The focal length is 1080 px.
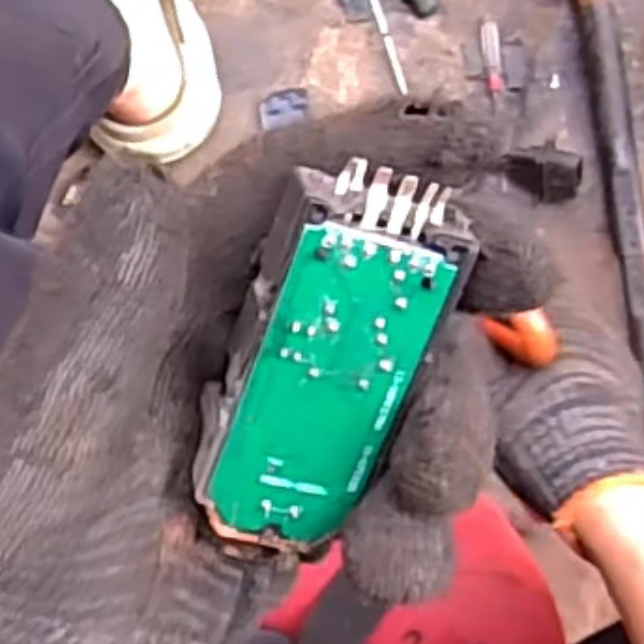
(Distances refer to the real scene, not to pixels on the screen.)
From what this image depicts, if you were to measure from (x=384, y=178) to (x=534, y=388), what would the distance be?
0.265m

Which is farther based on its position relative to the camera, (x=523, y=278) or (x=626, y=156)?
(x=626, y=156)

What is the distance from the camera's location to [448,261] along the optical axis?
0.200 metres

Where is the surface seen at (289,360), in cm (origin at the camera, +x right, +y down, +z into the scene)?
(-0.6, 0.7, 20.4)

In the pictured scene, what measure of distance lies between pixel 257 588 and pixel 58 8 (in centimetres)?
38.5

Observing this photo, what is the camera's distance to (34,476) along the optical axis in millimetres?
190

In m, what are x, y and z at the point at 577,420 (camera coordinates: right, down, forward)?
(0.102, 0.039, 0.434)

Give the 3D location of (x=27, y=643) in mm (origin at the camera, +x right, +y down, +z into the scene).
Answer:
(-53, 58, 202)

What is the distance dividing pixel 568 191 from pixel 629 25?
12.4 centimetres

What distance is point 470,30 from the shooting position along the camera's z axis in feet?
2.412

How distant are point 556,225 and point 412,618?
305mm

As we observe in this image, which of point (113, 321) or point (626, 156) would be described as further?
point (626, 156)

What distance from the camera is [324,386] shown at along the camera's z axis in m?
0.207

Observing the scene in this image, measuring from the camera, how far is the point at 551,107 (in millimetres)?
735

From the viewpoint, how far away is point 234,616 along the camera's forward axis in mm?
240

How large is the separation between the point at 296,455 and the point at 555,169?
20.76 inches

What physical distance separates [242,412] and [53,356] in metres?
0.040

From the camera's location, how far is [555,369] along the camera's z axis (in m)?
0.448

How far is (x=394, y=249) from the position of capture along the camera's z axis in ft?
0.648

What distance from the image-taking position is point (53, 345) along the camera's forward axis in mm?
183
